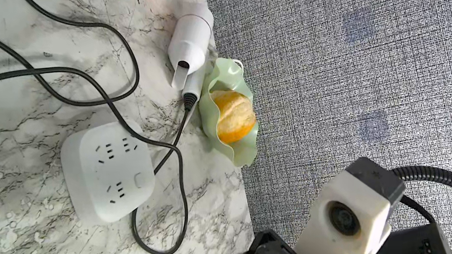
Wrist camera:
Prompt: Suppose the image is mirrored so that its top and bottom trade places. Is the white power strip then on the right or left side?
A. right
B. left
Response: B

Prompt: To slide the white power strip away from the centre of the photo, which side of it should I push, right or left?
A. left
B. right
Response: B

